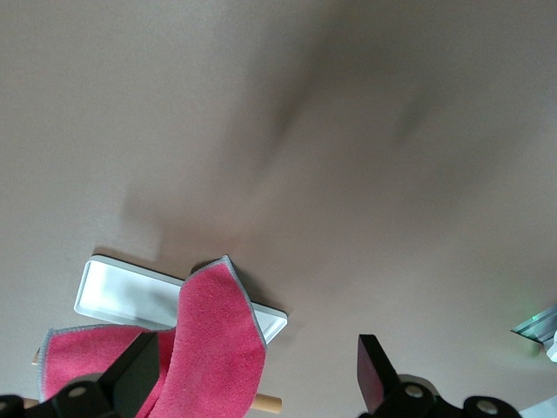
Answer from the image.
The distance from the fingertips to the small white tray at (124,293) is 29 centimetres.
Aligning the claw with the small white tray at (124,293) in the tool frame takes 17 centimetres to the left and 5 centimetres down.
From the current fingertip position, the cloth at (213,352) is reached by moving 6 centimetres to the left, 9 centimetres down and 16 centimetres forward.
